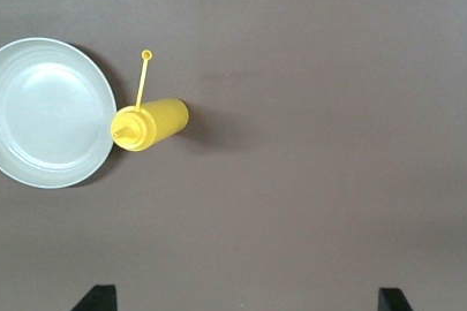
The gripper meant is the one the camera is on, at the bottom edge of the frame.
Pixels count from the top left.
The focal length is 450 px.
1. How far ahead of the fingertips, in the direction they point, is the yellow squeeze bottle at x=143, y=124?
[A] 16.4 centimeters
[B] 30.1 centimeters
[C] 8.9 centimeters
B
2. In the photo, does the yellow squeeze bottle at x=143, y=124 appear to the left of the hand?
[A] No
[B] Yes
B
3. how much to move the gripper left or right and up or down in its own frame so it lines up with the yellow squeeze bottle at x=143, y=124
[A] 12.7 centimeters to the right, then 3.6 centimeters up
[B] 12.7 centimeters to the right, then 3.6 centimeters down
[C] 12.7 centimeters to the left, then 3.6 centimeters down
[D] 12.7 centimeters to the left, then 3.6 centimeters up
D
